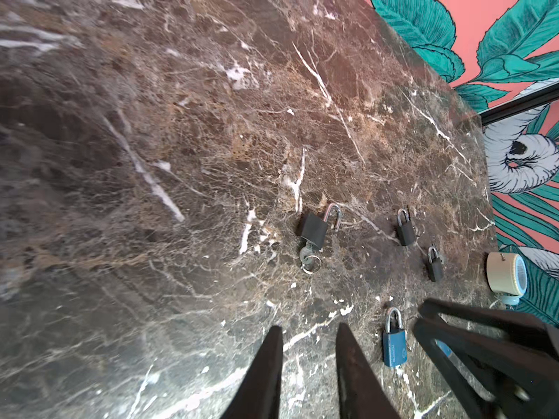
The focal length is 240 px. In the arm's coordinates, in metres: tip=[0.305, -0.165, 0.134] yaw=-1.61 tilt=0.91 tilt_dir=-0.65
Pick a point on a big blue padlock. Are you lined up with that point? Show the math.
Big blue padlock: at (393, 335)
Where the gripper would land if lowered straight down: (212, 301)
Offset right in the image: about 0.219 m
Offset up in the image: about -0.054 m
Image right, in the arm's axes = (cos(yaw), sin(yaw)) = (cos(-1.61), sin(-1.61)) = (-0.039, -0.999)
Image up, in the arm's axes = (-sin(yaw), cos(yaw)) = (0.999, -0.039)
Move = offset right * image right + offset up * image up = 0.219 * (-0.039, -0.999) + (-0.054) * (0.999, -0.039) = (-0.062, -0.217) m
Goal = tip + move = (0.305, -0.165) + (-0.062, -0.217) = (0.243, -0.382) m
Length of the move = sqrt((-0.062)^2 + (-0.217)^2) = 0.226 m
Lined up (within 0.02 m)? 0.226 >= 0.02, so no
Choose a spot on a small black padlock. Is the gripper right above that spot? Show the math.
Small black padlock: at (405, 229)
Where the gripper would land if lowered straight down: (212, 301)
Offset right in the image: about 0.264 m
Offset up in the image: about 0.072 m
Image right, in the arm's axes = (cos(yaw), sin(yaw)) = (cos(-1.61), sin(-1.61)) = (-0.039, -0.999)
Image up, in the arm's axes = (-sin(yaw), cos(yaw)) = (0.999, -0.039)
Move = offset right * image right + offset up * image up = 0.264 * (-0.039, -0.999) + 0.072 * (0.999, -0.039) = (0.062, -0.267) m
Goal = tip + move = (0.305, -0.165) + (0.062, -0.267) = (0.367, -0.432) m
Length of the move = sqrt(0.062^2 + (-0.267)^2) = 0.274 m
Lined up (within 0.02 m)? 0.274 >= 0.02, so no
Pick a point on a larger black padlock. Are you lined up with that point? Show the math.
Larger black padlock: at (314, 224)
Where the gripper would land if lowered straight down: (212, 301)
Offset right in the image: about 0.094 m
Offset up in the image: about 0.065 m
Image right, in the arm's axes = (cos(yaw), sin(yaw)) = (cos(-1.61), sin(-1.61)) = (-0.039, -0.999)
Image up, in the arm's axes = (-sin(yaw), cos(yaw)) = (0.999, -0.039)
Move = offset right * image right + offset up * image up = 0.094 * (-0.039, -0.999) + 0.065 * (0.999, -0.039) = (0.061, -0.096) m
Goal = tip + move = (0.305, -0.165) + (0.061, -0.096) = (0.366, -0.261) m
Length of the move = sqrt(0.061^2 + (-0.096)^2) = 0.114 m
Lined up (within 0.02 m)? 0.114 >= 0.02, so no
